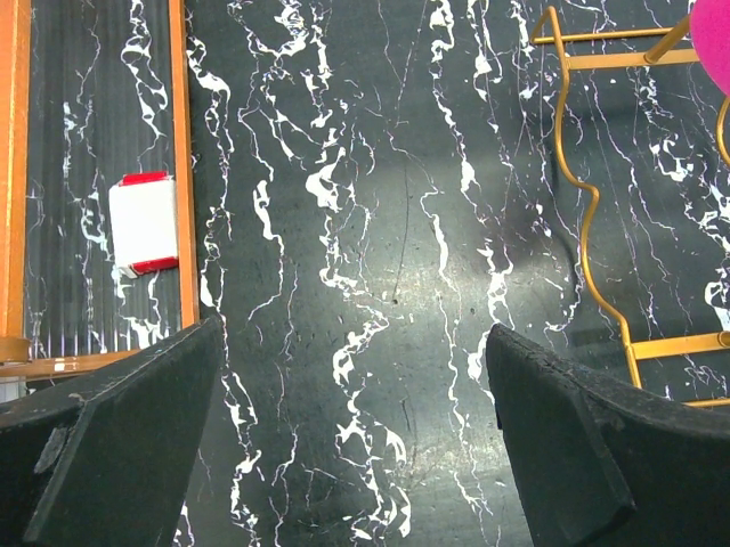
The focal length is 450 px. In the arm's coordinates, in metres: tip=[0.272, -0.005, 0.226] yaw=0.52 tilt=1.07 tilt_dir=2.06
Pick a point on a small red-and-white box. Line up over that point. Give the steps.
Small red-and-white box: at (143, 210)
Spot straight below the gripper: (340, 351)
Offset right in the picture ≈ -0.159 m
Offset up in the picture ≈ 0.108 m
Picture right, in the arm's axes = (cos(yaw), sin(yaw)) = (cos(0.52), sin(0.52)) = (0.868, 0.497)
Picture up, in the arm's axes = (-sin(yaw), cos(yaw)) = (-0.497, 0.868)
Move = offset right · picture right + offset up · picture up = -0.159 · (0.868, 0.497) + 0.108 · (-0.497, 0.868) = (-0.192, 0.015) m
New position = tip + move = (0.272, -0.005) + (-0.192, 0.015) = (0.080, 0.010) m
Length of the move = √((-0.192)² + 0.015²) = 0.193 m
Lined up before moving (within 0.02 m)? 0.193 ≥ 0.02, so no
